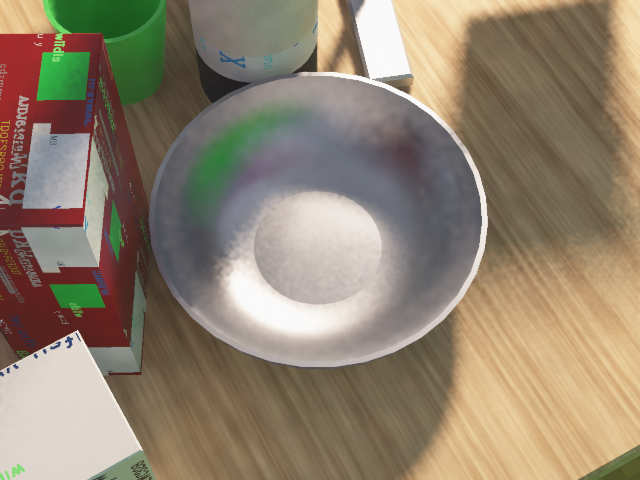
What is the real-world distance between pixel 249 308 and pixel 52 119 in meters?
0.183

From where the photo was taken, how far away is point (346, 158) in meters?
0.643

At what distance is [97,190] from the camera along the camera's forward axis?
0.466 metres

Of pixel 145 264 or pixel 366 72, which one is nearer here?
pixel 145 264

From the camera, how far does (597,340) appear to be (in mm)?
600

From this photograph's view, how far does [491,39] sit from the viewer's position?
0.699 m

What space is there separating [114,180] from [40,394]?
130 millimetres

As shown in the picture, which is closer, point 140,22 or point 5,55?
point 5,55

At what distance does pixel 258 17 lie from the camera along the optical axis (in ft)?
1.902

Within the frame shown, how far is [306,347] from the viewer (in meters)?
0.579

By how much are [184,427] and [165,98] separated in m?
0.218

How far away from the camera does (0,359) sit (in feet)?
1.940

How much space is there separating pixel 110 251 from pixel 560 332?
262 millimetres

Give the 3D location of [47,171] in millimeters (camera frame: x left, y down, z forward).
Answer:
(115, -29, 446)

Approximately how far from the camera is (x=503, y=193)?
645 mm

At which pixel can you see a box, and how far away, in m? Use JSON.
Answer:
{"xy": [69, 203], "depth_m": 0.439}

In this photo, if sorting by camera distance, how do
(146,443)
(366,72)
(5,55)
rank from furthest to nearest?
(366,72) > (146,443) > (5,55)

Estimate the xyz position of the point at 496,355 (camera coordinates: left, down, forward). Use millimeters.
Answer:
(-99, 65, 595)
